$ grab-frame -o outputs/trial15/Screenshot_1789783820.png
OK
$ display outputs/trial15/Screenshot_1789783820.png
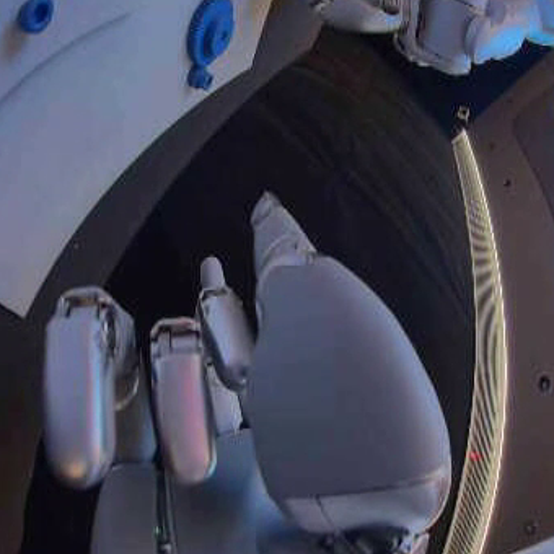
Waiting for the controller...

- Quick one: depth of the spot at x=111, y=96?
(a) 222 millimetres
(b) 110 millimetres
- b
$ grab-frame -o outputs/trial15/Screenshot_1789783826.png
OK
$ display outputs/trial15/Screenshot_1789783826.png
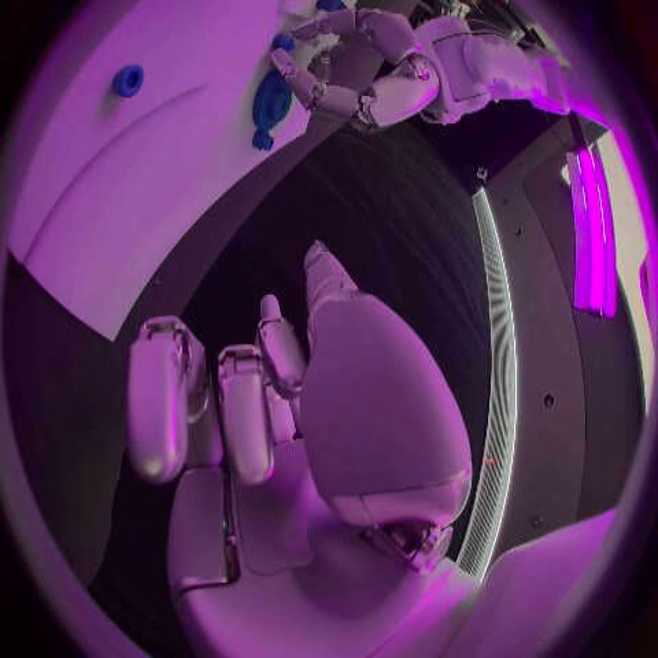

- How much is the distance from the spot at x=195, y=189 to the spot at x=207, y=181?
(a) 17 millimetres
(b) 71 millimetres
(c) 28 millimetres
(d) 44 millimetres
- a
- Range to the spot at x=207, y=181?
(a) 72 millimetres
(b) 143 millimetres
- b
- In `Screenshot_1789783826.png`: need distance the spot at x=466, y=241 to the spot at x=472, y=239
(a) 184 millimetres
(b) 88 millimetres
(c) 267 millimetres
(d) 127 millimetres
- c
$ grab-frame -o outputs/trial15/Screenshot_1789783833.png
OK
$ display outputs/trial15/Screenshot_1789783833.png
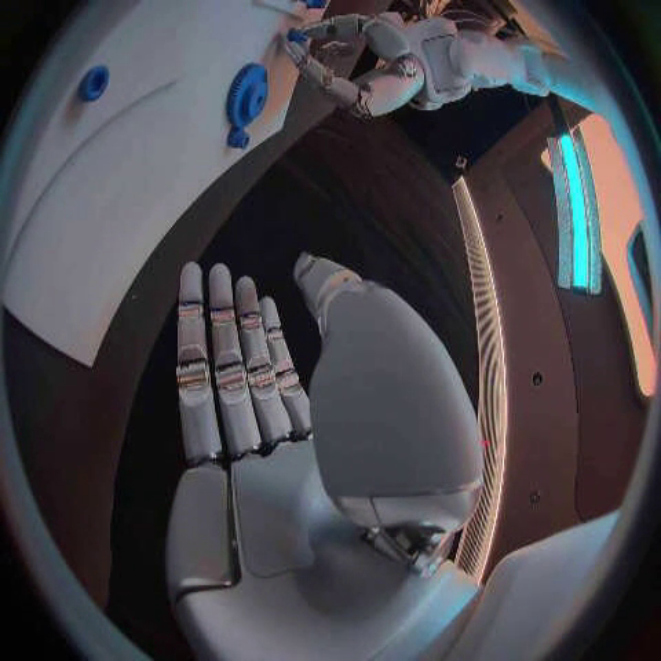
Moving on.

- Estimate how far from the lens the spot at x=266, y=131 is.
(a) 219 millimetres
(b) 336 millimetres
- a
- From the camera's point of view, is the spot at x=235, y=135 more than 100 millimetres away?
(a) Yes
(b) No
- a
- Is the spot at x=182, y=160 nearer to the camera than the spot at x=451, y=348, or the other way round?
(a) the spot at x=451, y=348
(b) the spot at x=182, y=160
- b
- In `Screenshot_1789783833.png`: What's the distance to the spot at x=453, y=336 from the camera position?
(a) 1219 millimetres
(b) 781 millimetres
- a
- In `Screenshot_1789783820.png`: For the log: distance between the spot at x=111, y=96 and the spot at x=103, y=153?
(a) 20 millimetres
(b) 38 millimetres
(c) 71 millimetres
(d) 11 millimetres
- b
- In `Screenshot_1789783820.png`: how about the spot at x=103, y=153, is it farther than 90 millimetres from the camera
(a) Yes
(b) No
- a
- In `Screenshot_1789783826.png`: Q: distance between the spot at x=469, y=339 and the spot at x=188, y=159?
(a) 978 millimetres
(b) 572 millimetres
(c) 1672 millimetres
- c
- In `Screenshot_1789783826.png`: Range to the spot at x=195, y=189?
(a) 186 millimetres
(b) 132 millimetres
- b
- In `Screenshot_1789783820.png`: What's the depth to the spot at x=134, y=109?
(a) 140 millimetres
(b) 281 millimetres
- a
